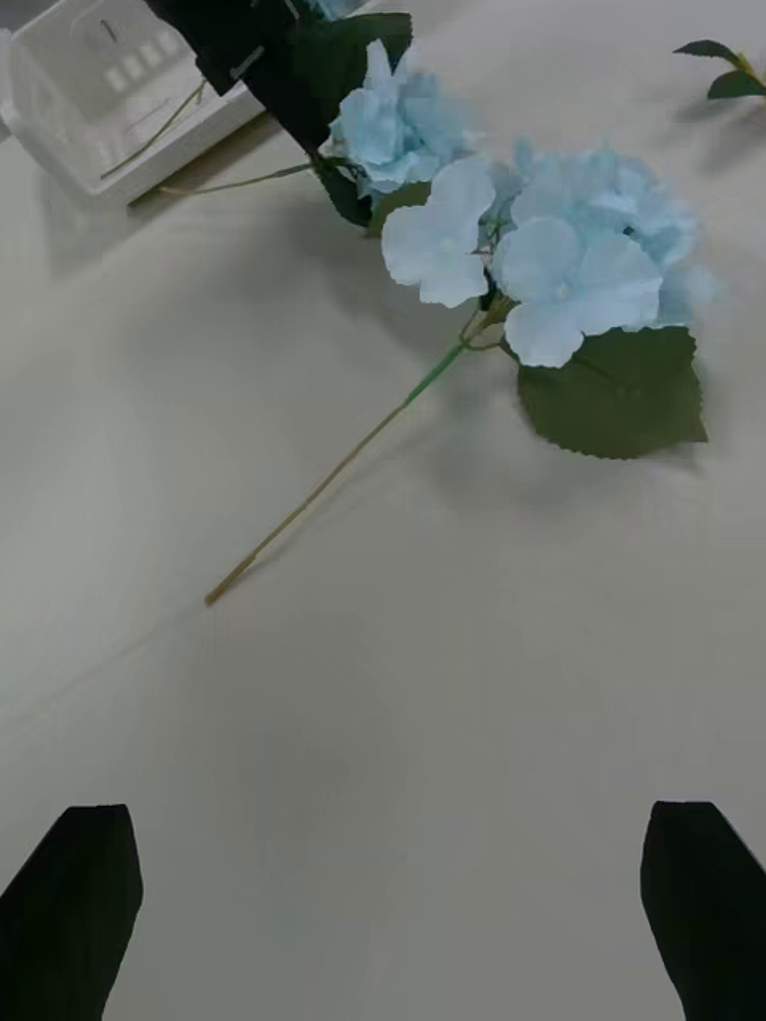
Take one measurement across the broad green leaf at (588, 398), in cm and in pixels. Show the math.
Physical span: about 8.3 cm
Endpoints: (523, 407), (698, 385)
Span in pixels = sqrt((698 - 523)^2 + (407 - 385)^2) = 176 px
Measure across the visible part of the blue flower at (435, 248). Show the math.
Physical span: about 5.8 cm
Endpoints: (432, 302), (441, 172)
Span in pixels = sqrt((441 - 432)^2 + (302 - 172)^2) = 130 px
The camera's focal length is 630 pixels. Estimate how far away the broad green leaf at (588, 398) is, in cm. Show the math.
Distance = focal length * physical span / span in pixels = 630 * 8.3 / 176 = 29.7 cm
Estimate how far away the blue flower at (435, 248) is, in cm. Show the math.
Distance = focal length * physical span / span in pixels = 630 * 5.8 / 130 = 28.1 cm
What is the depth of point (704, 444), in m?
0.287
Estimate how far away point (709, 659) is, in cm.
24.6
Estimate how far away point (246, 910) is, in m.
0.268
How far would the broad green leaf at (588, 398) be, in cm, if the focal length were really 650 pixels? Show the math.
Distance = focal length * physical span / span in pixels = 650 * 8.3 / 176 = 30.7 cm
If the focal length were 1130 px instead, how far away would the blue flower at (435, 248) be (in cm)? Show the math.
Distance = focal length * physical span / span in pixels = 1130 * 5.8 / 130 = 50.4 cm
